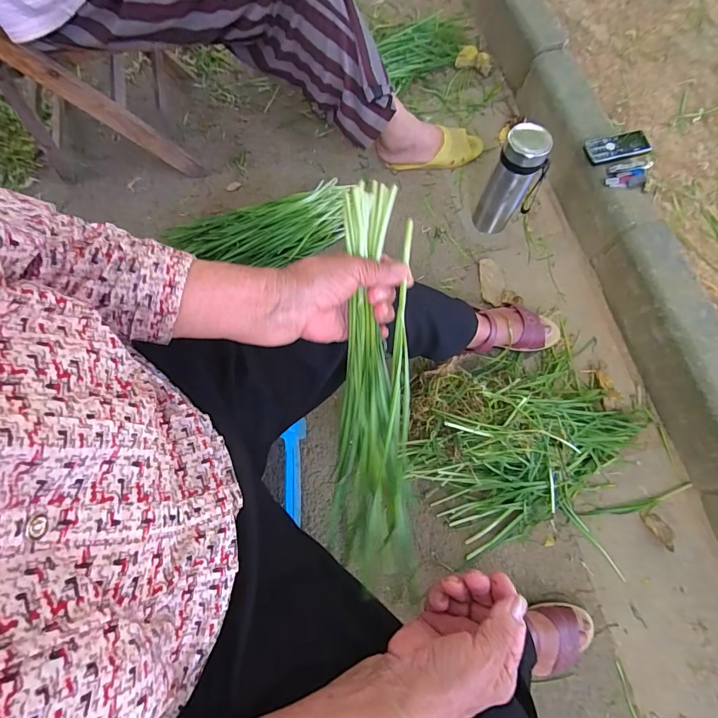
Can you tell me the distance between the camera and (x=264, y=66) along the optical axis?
0.812 meters

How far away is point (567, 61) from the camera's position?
3.191 feet

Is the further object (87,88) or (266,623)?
(87,88)

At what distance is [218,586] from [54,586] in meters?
0.123

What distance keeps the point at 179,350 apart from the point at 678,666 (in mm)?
948

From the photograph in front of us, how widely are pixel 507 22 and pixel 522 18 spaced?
0.065 m

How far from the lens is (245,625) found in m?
0.328

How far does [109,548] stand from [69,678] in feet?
0.192

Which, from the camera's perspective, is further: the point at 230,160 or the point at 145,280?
the point at 230,160

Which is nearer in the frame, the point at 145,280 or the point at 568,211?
the point at 145,280

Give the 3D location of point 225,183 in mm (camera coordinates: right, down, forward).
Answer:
(-332, -438, 997)

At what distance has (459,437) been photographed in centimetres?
71.8

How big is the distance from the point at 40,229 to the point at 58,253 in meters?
0.017

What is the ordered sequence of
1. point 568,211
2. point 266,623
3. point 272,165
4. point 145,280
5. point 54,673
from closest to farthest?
point 54,673, point 145,280, point 266,623, point 568,211, point 272,165

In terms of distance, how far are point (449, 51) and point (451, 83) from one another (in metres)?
0.093

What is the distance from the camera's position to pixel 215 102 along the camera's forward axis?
3.552 ft

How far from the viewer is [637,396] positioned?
84.1cm

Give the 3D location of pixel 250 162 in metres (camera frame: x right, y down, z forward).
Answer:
(-0.278, -0.503, 1.026)

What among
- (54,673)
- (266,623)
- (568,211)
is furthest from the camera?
(568,211)

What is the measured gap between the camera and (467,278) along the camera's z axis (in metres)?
0.921

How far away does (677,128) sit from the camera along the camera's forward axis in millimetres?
973

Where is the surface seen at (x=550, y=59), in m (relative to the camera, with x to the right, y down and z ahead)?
(0.467, -0.729, 0.975)

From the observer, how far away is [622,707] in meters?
0.669
